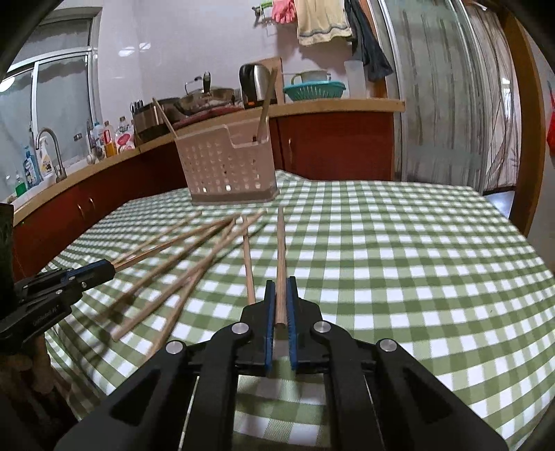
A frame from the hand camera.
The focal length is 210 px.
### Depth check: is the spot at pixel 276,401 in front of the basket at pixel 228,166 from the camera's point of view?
Yes.

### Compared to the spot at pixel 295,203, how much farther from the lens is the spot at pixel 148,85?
32.7 inches.

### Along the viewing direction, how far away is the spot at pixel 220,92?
33.0 inches.

